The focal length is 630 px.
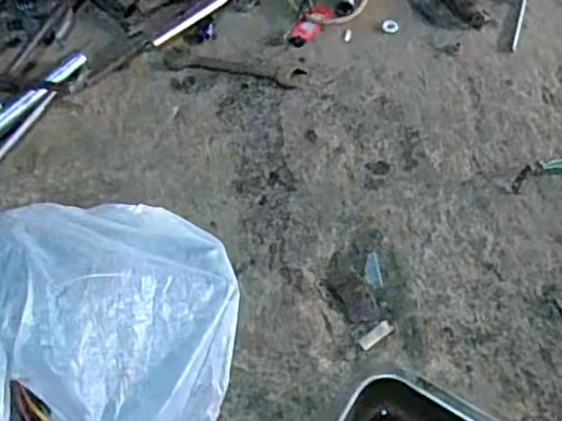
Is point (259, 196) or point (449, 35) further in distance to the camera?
point (449, 35)

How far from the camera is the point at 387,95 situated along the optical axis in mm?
682

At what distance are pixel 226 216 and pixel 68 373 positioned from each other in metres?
0.232

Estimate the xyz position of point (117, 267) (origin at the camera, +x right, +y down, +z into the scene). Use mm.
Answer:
(-126, 44, 491)

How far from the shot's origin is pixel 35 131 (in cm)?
67.0

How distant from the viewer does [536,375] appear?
1.721 ft

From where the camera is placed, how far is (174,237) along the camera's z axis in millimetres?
549

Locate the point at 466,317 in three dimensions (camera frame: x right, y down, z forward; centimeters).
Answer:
(16.4, 9.5, 55.6)

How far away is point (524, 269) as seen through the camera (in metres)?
0.576

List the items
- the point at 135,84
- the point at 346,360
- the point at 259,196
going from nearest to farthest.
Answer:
1. the point at 346,360
2. the point at 259,196
3. the point at 135,84

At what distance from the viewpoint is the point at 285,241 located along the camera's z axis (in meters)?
0.605

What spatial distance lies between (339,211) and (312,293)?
8.9 cm

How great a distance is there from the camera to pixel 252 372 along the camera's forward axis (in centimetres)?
54.3

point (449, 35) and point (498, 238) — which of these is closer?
point (498, 238)

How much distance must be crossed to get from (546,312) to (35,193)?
1.637 ft

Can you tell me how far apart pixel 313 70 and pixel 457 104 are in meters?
0.162

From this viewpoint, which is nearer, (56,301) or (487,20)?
(56,301)

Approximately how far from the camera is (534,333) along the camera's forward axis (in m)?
0.544

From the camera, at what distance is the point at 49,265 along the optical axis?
466 mm

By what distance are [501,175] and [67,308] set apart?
16.58 inches

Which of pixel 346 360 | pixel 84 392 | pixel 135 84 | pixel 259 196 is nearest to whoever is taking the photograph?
pixel 84 392

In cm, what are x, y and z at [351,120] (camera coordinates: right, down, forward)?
(7.5, -9.5, 66.9)

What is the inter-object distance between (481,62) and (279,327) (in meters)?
0.374
